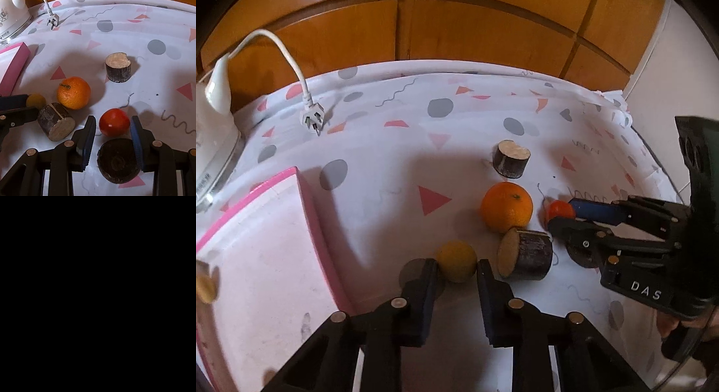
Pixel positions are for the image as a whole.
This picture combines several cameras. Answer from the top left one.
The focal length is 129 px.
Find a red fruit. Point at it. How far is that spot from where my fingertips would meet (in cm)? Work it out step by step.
Where the fingertips would meet: at (113, 119), depth ≈ 12.9 cm
Red fruit: at (114, 122), depth ≈ 11.7 cm
Forward = object depth − fingertip depth = 11.7 − 12.9 = -1.2 cm
Right of the fingertips ≈ 0.1 cm
Down from the fingertips ≈ -0.1 cm
Distance = √(forward² + right² + down²) = √((-1.2)² + 0.1² + (-0.1)²) = 1.2 cm
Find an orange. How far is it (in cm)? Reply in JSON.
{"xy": [74, 92], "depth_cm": 12.8}
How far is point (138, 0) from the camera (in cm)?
27.0
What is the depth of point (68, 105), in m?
0.13
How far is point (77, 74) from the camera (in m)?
0.18
